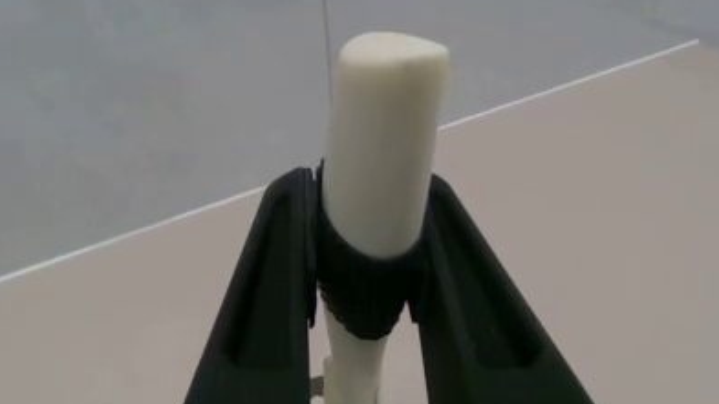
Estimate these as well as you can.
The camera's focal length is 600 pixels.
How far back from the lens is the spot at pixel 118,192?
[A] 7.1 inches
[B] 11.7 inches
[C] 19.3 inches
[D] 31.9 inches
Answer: C
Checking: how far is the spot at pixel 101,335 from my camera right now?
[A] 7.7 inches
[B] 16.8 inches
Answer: B
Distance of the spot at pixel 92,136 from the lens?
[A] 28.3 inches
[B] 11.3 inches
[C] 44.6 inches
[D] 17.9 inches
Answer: D
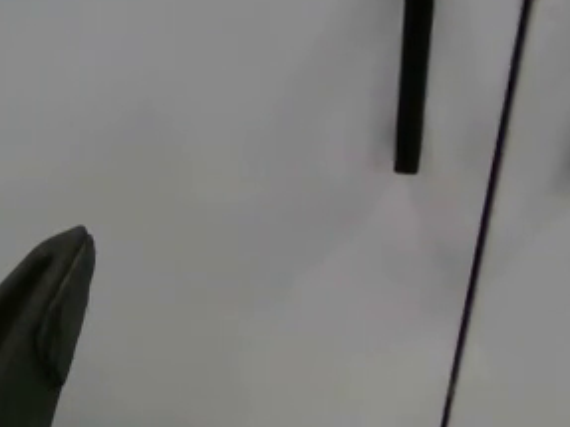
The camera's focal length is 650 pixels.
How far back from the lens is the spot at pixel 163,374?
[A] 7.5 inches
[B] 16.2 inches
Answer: B
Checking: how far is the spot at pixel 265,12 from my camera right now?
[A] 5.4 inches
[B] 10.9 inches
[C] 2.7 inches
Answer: B
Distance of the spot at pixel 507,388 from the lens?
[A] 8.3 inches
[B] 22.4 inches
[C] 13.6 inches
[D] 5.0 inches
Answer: C
